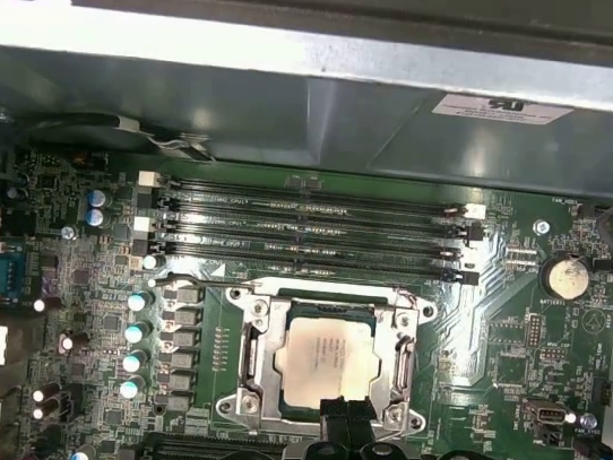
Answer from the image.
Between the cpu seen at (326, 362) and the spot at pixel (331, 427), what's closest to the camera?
Closer: the spot at pixel (331, 427)
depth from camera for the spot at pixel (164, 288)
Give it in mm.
220 mm.
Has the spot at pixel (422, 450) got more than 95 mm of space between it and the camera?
Yes
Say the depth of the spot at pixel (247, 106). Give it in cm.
That's 14.6 cm.
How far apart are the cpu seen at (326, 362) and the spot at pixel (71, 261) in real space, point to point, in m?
approx 0.134 m
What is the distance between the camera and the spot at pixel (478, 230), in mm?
Somewhere near 204 mm.
